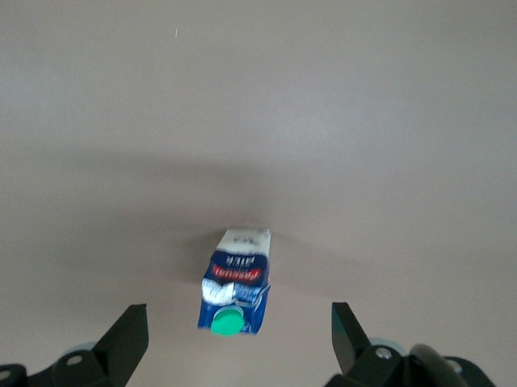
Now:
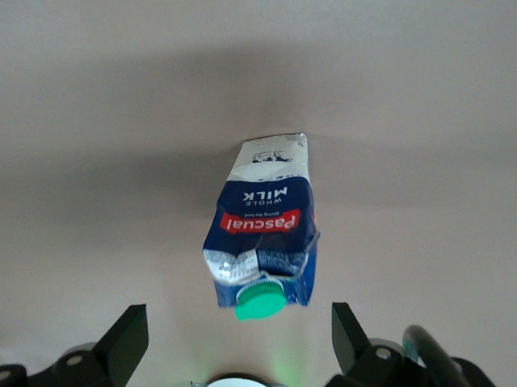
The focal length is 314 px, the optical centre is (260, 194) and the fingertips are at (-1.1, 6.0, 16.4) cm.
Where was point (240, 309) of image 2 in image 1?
[215, 324]
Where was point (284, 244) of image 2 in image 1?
[249, 284]
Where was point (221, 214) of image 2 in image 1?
[213, 265]
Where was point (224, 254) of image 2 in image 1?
[214, 283]
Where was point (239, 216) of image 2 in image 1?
[223, 267]
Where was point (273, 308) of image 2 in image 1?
[235, 328]
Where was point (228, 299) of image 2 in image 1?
[207, 318]
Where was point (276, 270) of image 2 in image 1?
[243, 299]
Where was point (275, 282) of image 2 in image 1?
[239, 310]
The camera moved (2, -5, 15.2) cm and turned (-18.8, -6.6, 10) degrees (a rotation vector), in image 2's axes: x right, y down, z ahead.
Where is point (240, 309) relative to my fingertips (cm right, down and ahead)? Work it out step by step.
Same point in image 1: (215, 324)
Lens distortion: small
Corrected for the turn = (215, 324) rotated by (18.8, 6.6, -10) degrees = (266, 216)
Parallax in y = 216 - 309 = -93 px
Pixels from centre = 216 - 194 = 22 px
Depth = (focal length * move down - pixels from centre * move ahead) / parallax = (314 * (-5) - 22 * 15.2) / (-93) = (-1570 - 334.4) / (-93) = -1904.4 / (-93) = 20.5 cm
Right of the camera = (x - centre x) * depth / focal length = (240 - 260) * 20.5 / 314 = -1.3 cm
Down from the camera = (y - centre y) * depth / focal length = (309 - 194) * 20.5 / 314 = 7.5 cm
From the fingertips = (right, down, depth) - fingertips = (-1.3, 7.5, 20.5) - (-1.1, 6.0, 16.4) = (-0.2, 1.5, 4.1) cm
Between the fingers? no
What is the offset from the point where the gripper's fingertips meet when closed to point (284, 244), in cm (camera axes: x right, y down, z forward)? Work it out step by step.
Same point in image 1: (249, 284)
Lens distortion: small
Corrected for the turn = (249, 284) rotated by (18.8, 6.6, -10) degrees = (292, 177)
Parallax in y = 177 - 244 = -67 px
Pixels from centre = 177 - 194 = -17 px
Depth = (focal length * move down - pixels from centre * move ahead) / parallax = (314 * (-5) - (-17) * 15.2) / (-67) = (-1570 - (-258.4)) / (-67) = -1311.6 / (-67) = 19.6 cm
Right of the camera = (x - centre x) * depth / focal length = (284 - 260) * 19.6 / 314 = 1.5 cm
Down from the camera = (y - centre y) * depth / focal length = (244 - 194) * 19.6 / 314 = 3.1 cm
From the fingertips = (right, down, depth) - fingertips = (1.5, 3.1, 19.6) - (-1.1, 6.0, 16.4) = (2.6, -2.9, 3.2) cm
Between the fingers? no
